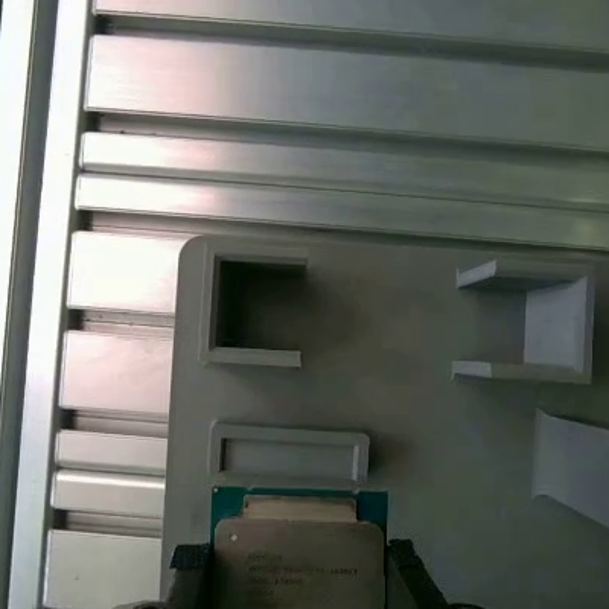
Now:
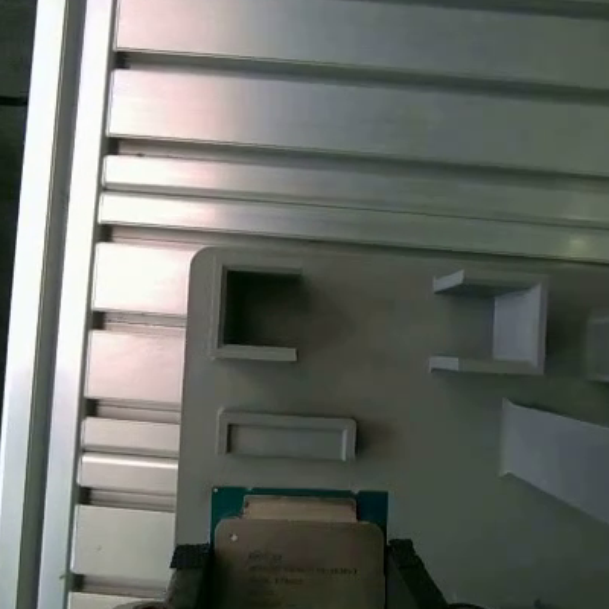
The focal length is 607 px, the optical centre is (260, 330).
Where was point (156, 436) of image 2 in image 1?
[140, 451]
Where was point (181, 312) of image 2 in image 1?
[169, 310]
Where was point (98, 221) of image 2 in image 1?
[75, 207]
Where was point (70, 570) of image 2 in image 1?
[43, 604]
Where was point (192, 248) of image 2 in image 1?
[181, 238]
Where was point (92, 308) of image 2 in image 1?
[67, 305]
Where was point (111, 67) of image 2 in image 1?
[91, 32]
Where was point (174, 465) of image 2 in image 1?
[160, 484]
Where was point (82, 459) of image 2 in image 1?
[57, 477]
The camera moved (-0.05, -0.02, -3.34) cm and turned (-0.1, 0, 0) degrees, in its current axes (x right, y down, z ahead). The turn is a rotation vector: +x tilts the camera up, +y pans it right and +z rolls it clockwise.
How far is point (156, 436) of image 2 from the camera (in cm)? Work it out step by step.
In image 1: (140, 451)
Lens distortion: small
Without the rotation = (140, 451) rotated by (0.1, 0, 0) degrees = (140, 450)
Shift in x = 140 - 156 = -16 px
Pixels from centre = 140 - 260 = -120 px
Depth = (focal length * move right - pixels from centre * move ahead) / shift = (607 * (-0.05) - (-120) * (-3.34)) / (-16) = (-30.35 - 400.8) / (-16) = -431.15 / (-16) = 26.9 cm
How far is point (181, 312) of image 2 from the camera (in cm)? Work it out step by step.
In image 1: (169, 310)
Lens distortion: small
Without the rotation = (169, 310) rotated by (0.1, 0, 0) degrees = (169, 309)
Shift in x = 169 - 181 = -12 px
Pixels from centre = 169 - 260 = -91 px
Depth = (focal length * move right - pixels from centre * move ahead) / shift = (607 * (-0.05) - (-91) * (-3.34)) / (-12) = (-30.35 - 303.94) / (-12) = -334.29 / (-12) = 27.9 cm
